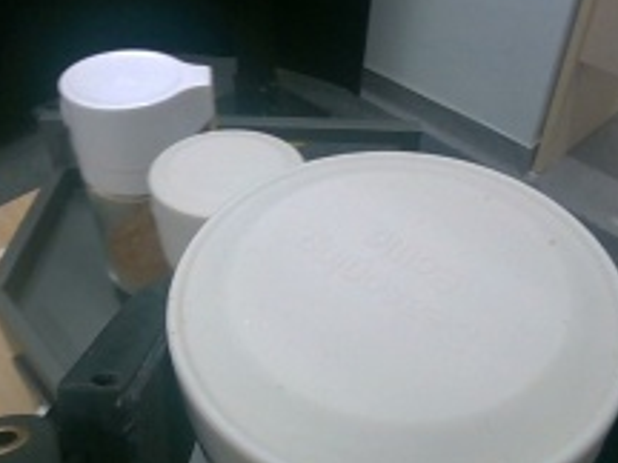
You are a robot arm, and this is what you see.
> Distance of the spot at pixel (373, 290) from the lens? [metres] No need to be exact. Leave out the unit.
0.08
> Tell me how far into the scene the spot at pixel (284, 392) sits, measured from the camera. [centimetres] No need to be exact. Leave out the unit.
7
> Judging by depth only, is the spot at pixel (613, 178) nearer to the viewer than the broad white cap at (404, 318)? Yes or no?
No
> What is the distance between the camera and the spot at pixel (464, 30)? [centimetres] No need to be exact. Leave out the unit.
187
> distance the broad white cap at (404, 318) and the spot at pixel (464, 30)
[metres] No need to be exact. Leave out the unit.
1.95
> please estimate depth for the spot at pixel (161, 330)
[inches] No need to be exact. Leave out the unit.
3
